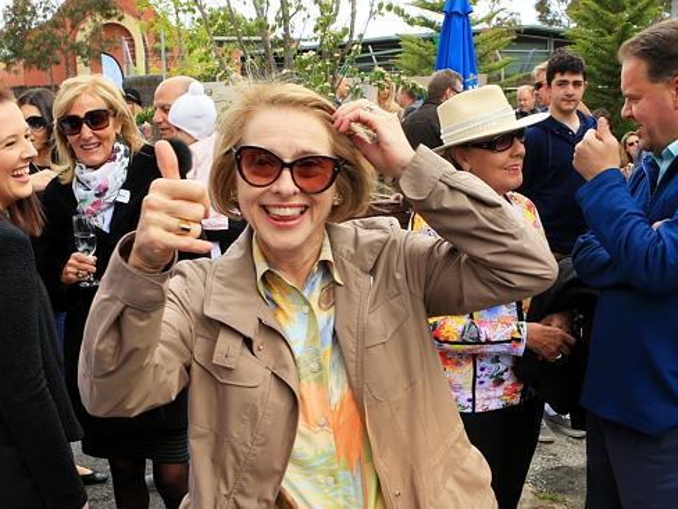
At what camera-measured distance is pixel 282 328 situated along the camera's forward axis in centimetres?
172

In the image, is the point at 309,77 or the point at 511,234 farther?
the point at 309,77

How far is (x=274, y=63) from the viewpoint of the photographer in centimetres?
717

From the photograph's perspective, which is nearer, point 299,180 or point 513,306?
point 299,180

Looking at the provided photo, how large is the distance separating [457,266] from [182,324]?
664 millimetres

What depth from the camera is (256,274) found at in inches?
69.5

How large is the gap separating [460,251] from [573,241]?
3254 mm

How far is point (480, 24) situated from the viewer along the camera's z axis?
33.6 meters

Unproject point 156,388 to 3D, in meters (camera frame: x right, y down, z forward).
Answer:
(-0.38, 0.28, 1.55)

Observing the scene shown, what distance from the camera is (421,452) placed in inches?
67.0

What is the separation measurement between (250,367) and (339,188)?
1.83 ft

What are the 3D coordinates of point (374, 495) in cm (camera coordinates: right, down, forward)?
(8, 56, 174)

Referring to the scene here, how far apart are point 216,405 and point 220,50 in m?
6.66

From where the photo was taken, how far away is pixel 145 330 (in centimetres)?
142

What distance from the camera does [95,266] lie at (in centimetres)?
315

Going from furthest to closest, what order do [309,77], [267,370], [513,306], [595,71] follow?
[595,71] → [309,77] → [513,306] → [267,370]

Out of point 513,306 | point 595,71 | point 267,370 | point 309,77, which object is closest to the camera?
point 267,370

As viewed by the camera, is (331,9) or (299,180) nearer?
(299,180)

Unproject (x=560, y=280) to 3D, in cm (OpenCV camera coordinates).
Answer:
(86, 10, 294)

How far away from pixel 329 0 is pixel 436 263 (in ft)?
18.3

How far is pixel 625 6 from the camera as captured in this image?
24358 mm

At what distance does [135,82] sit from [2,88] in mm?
15552

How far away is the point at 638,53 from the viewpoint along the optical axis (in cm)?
251
